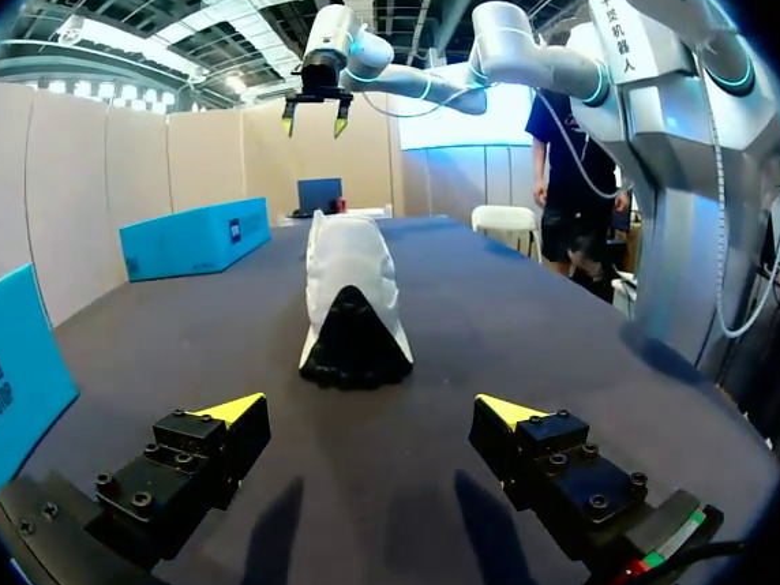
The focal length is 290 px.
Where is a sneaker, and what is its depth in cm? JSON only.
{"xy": [349, 299], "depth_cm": 18.4}
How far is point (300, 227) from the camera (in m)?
1.091
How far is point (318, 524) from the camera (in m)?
0.106
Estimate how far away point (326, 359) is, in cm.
20.8
